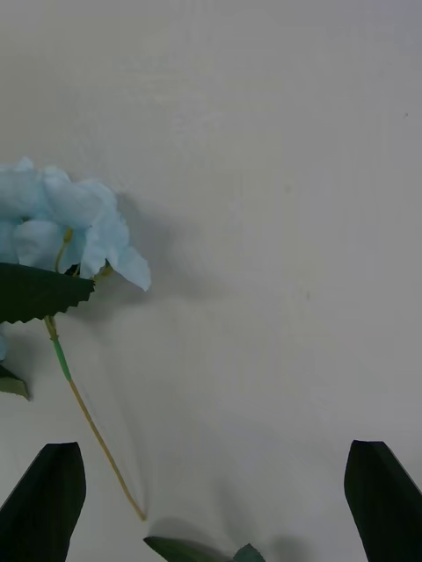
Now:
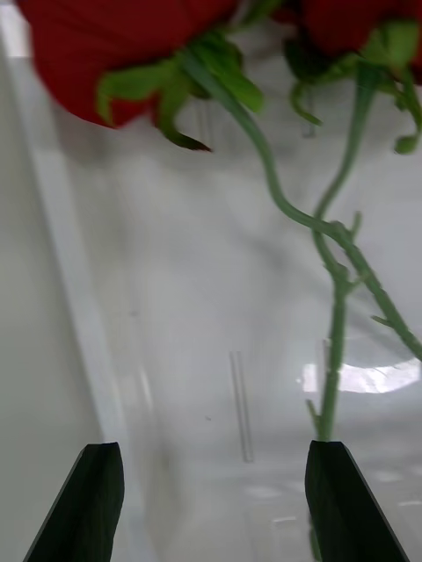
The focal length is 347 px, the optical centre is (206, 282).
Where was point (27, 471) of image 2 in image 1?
out of view
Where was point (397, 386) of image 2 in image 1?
out of view
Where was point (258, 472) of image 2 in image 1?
out of view
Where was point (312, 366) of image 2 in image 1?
out of view
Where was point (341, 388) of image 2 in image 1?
out of view
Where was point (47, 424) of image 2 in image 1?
out of view
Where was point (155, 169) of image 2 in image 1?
out of view
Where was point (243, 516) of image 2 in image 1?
out of view
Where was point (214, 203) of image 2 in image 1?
out of view
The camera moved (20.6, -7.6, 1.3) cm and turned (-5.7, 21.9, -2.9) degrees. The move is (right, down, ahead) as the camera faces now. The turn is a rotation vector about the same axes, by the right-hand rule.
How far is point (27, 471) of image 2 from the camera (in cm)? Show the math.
Match in image 1: out of view, so can't triangulate
Estimated depth: about 21.8 cm
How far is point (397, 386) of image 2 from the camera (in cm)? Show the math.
Match in image 1: out of view, so can't triangulate
Estimated depth: about 20.2 cm
